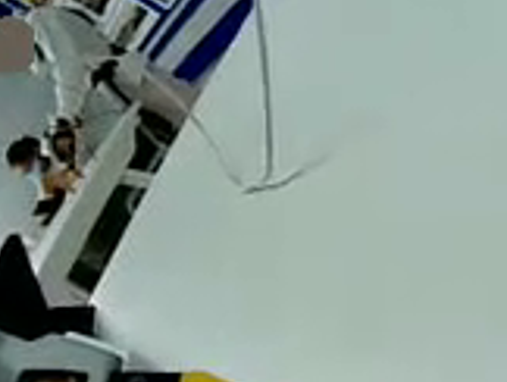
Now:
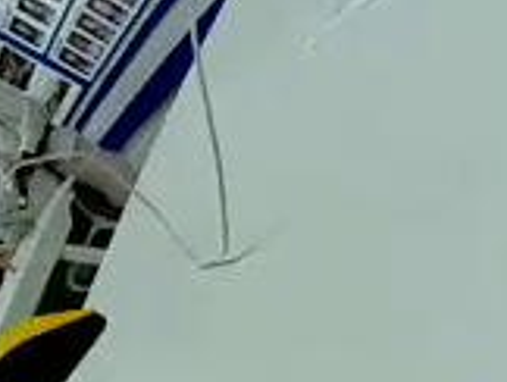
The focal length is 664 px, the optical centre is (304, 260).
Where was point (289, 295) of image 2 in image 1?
[331, 225]
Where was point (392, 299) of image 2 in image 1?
[452, 235]
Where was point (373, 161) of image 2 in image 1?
[445, 75]
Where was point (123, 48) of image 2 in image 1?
out of view
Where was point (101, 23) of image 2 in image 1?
out of view
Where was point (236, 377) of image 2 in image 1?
[260, 316]
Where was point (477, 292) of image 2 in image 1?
out of view
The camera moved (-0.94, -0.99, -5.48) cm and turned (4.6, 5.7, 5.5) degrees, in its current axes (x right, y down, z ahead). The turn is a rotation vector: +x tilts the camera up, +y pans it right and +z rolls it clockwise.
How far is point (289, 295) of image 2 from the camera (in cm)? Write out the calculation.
Match in image 1: (331, 225)
Lens distortion: small
Corrected for the turn = (331, 225) rotated by (-4.6, -5.7, -5.5) degrees = (264, 279)
Shift in x = 264 - 289 = -25 px
Pixels from centre = 264 - 304 = -40 px
Depth = (focal length * move right - pixels from centre * move ahead) / shift = (664 * (-0.94) - (-40) * (-5.48)) / (-25) = (-624.16 - 219.2) / (-25) = -843.36 / (-25) = 33.7 cm
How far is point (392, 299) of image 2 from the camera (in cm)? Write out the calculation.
Match in image 1: (452, 235)
Lens distortion: small
Corrected for the turn = (452, 235) rotated by (-4.6, -5.7, -5.5) degrees = (383, 278)
Shift in y = 278 - 299 = -21 px
Pixels from centre = 278 - 260 = 18 px
Depth = (focal length * move down - pixels from centre * move ahead) / shift = (664 * (-0.99) - 18 * (-5.48)) / (-21) = (-657.36 - (-98.64)) / (-21) = -558.72 / (-21) = 26.6 cm
